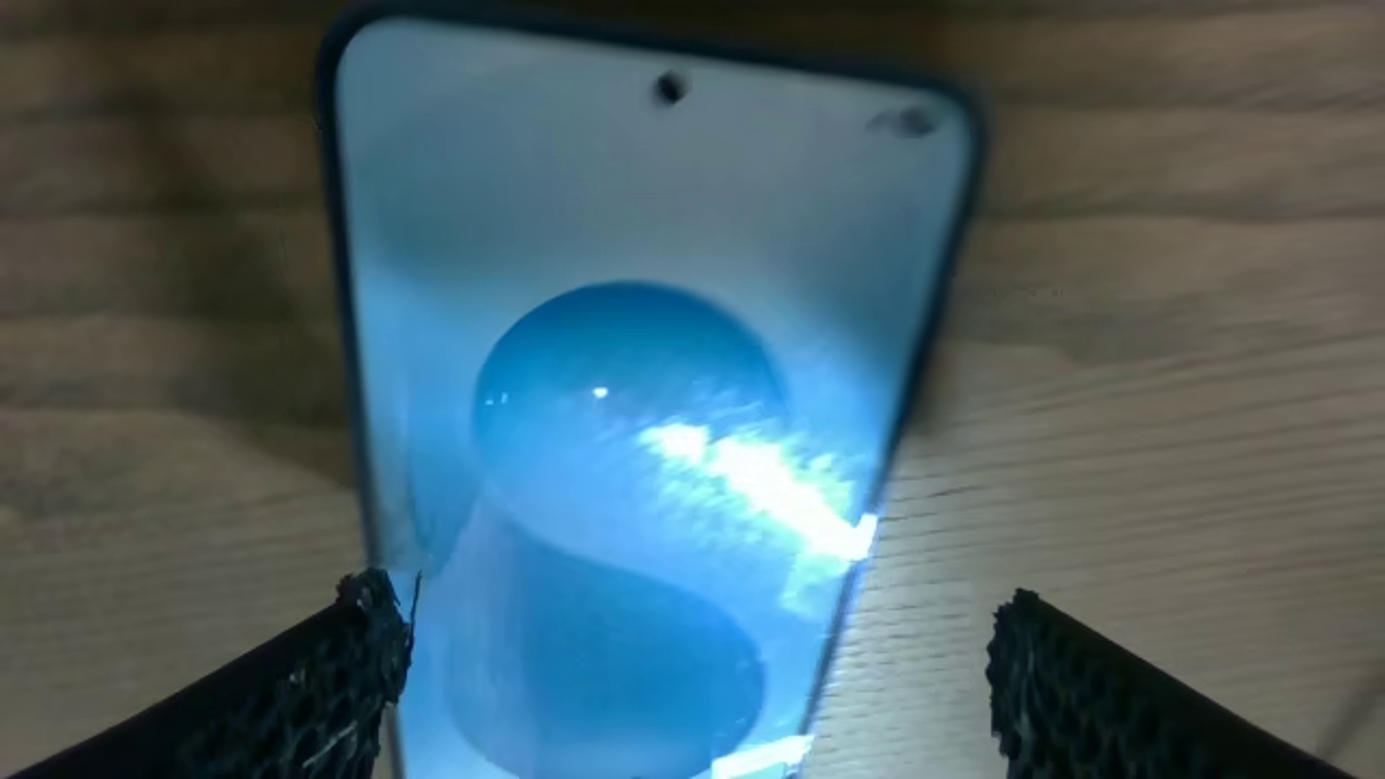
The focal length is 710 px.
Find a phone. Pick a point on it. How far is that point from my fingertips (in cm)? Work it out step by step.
Where the fingertips would meet: pixel (690, 639), depth ~ 9.5 cm
Phone: pixel (645, 215), depth ~ 8.6 cm
Forward = object depth - fingertip depth = 8.6 - 9.5 = -0.9 cm
Right of the fingertips ~ -0.5 cm
Down from the fingertips ~ -5.5 cm
Straight-line distance = sqrt(forward**2 + right**2 + down**2) = sqrt((-0.9)**2 + (-0.5)**2 + (-5.5)**2) = 5.6 cm
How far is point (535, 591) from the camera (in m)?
0.11
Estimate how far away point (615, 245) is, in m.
0.09
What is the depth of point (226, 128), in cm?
8.3
